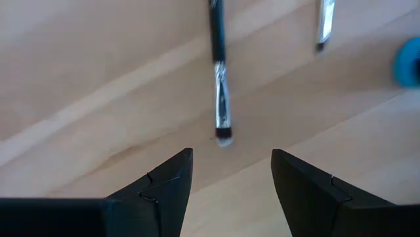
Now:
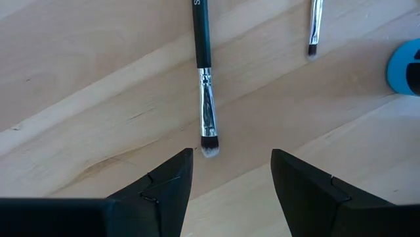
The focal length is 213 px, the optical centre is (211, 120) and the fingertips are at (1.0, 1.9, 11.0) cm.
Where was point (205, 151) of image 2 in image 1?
[219, 141]
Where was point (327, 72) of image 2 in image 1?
[336, 66]
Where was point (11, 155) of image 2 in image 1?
[44, 144]
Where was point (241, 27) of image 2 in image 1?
[253, 26]
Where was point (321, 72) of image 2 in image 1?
[330, 67]
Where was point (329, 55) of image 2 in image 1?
[337, 51]
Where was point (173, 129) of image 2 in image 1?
[191, 119]
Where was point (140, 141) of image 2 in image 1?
[160, 131]
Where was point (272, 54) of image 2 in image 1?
[282, 50]
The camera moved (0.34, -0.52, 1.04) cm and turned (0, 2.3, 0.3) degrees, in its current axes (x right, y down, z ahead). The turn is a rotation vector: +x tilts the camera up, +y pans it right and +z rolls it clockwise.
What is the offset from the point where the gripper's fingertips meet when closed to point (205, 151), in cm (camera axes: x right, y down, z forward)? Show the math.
Same point in image 1: (219, 141)
Lens distortion: small
Without the rotation = (219, 141) rotated by (0, -2.3, -0.3) degrees = (211, 141)
Parallax in y = 141 - 151 = -10 px
Pixels from centre = 141 - 120 = 21 px
Depth = (focal length × move down - pixels from centre × move ahead) / parallax = (213 × (-0.52) - 21 × 1.04) / (-10) = (-110.76 - 21.84) / (-10) = -132.6 / (-10) = 13.3 cm
Right of the camera = (x - centre x) × depth / focal length = (205 - 211) × 13.3 / 213 = -0.4 cm
Down from the camera = (y - centre y) × depth / focal length = (151 - 120) × 13.3 / 213 = 1.9 cm
From the fingertips = (right, down, depth) - fingertips = (-0.4, 1.9, 13.3) - (1.0, 1.9, 11.0) = (-1.4, 0.0, 2.3) cm
If I closed now, would that point be between the fingertips? no
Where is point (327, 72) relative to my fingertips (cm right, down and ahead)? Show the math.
Same point in image 1: (336, 66)
Lens distortion: small
Without the rotation = (336, 66) rotated by (0, -2.3, -0.3) degrees = (324, 67)
Parallax in y = 67 - 72 = -5 px, too small to triangulate
Estimated depth ≈ 12.9 cm
Right of the camera = (x - centre x) × depth / focal length = (327 - 211) × 12.9 / 213 = 7.0 cm
Down from the camera = (y - centre y) × depth / focal length = (72 - 120) × 12.9 / 213 = -2.9 cm
From the fingertips = (right, down, depth) - fingertips = (7.0, -2.9, 12.9) - (1.0, 1.9, 11.0) = (6.0, -4.8, 1.9) cm
If I closed now, would that point be between the fingertips? no
